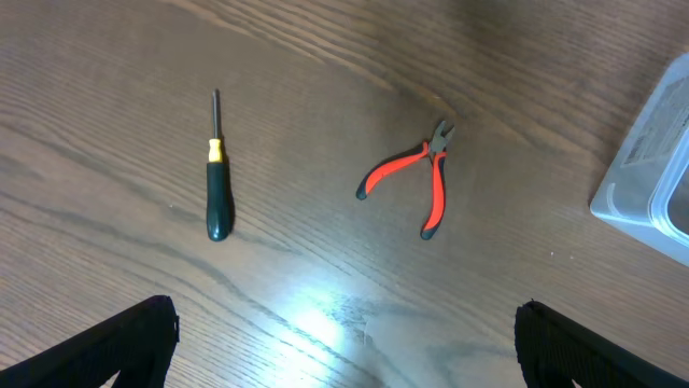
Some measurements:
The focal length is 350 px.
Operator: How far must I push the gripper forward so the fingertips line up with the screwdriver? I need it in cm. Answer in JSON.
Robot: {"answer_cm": 21.8}
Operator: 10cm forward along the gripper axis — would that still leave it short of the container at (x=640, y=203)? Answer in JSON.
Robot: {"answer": true}
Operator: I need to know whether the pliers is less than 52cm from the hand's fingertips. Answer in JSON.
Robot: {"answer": true}
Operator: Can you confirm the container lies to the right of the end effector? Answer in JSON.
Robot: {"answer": true}
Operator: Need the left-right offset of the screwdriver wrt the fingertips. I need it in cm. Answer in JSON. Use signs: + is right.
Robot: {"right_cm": -12.2}
